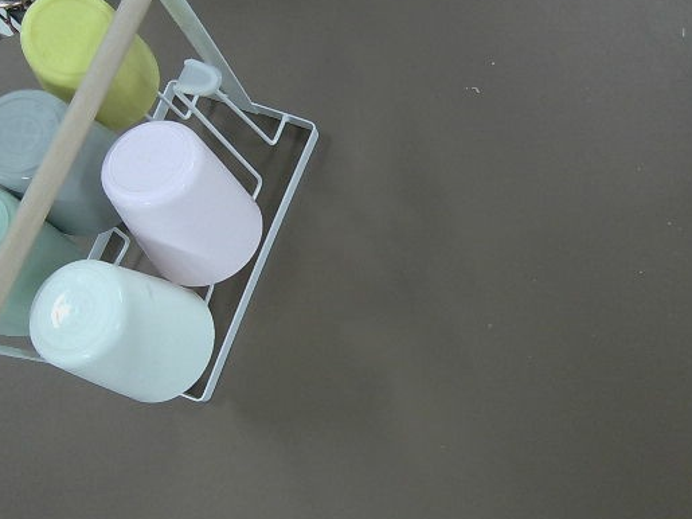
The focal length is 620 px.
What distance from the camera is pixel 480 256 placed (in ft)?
1.507

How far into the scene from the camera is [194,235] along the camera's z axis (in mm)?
354

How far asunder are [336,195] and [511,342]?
0.565 ft

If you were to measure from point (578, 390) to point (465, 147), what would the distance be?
0.651ft

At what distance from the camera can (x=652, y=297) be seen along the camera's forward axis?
434 mm

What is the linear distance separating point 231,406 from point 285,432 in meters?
0.045

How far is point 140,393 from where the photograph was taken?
358 mm

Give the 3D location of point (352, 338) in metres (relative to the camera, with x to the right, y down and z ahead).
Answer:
(0.005, 0.058, 0.459)

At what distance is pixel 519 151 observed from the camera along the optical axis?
475 millimetres

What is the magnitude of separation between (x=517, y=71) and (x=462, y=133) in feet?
0.220

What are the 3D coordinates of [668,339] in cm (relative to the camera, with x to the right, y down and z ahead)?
(22.4, 5.5, 42.6)

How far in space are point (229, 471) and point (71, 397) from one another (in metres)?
0.136

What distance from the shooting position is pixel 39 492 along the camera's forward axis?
465 millimetres

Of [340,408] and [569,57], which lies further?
[569,57]

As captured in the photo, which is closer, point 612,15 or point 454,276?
point 454,276

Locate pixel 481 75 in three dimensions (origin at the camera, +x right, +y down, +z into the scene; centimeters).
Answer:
(10.7, -14.5, 49.5)

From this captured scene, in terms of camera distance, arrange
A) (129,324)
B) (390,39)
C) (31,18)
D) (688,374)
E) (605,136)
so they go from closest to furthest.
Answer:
(129,324), (31,18), (688,374), (605,136), (390,39)

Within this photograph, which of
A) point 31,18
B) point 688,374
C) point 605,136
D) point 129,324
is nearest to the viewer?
point 129,324

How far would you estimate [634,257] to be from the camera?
44.3 centimetres

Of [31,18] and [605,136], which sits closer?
[31,18]

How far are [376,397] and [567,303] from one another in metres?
0.152

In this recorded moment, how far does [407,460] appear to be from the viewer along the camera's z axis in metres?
0.432

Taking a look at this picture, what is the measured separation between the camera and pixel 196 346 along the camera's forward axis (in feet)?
1.216
